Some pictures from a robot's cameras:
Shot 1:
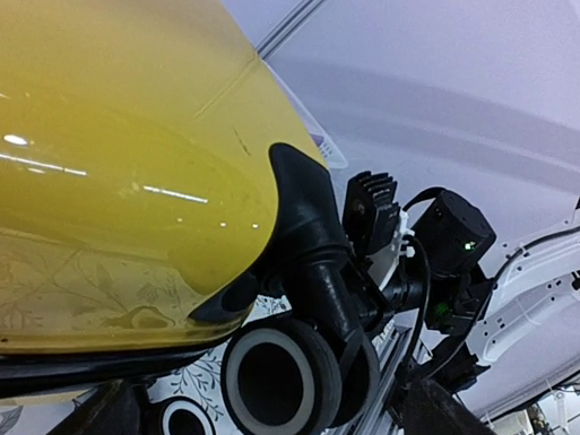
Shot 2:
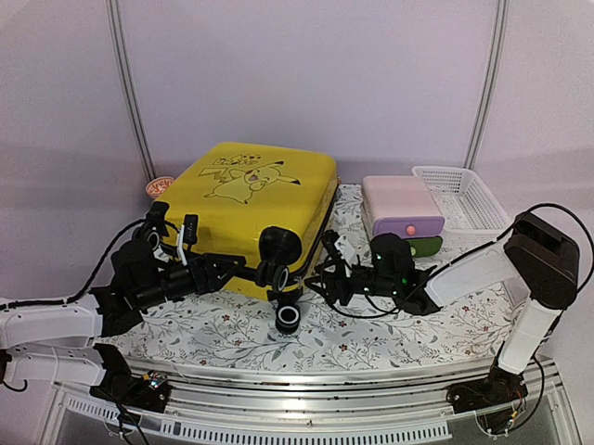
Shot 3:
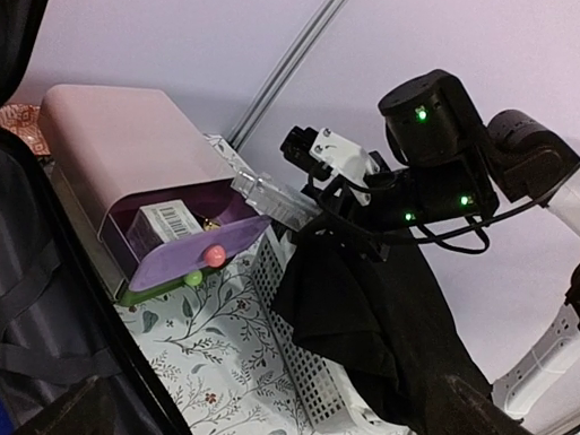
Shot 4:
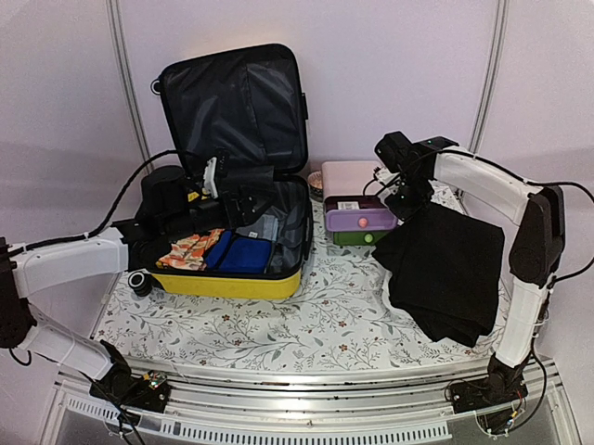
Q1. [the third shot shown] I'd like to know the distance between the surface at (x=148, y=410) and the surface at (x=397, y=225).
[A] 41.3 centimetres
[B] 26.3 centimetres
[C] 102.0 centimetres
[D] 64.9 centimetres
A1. [B] 26.3 centimetres

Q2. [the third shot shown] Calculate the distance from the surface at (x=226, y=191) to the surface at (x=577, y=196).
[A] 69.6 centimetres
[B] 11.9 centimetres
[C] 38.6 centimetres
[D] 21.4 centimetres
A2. [C] 38.6 centimetres

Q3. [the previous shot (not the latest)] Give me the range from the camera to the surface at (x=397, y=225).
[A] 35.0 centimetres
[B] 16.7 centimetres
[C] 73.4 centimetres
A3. [A] 35.0 centimetres

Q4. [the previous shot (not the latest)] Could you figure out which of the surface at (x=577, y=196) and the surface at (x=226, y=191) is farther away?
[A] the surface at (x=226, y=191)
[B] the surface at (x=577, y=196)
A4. [A] the surface at (x=226, y=191)

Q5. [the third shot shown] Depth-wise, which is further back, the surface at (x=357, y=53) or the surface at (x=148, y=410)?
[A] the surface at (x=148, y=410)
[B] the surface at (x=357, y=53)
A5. [B] the surface at (x=357, y=53)

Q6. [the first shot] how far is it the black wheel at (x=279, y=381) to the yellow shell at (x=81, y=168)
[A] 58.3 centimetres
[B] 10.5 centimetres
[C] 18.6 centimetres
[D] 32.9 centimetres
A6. [B] 10.5 centimetres

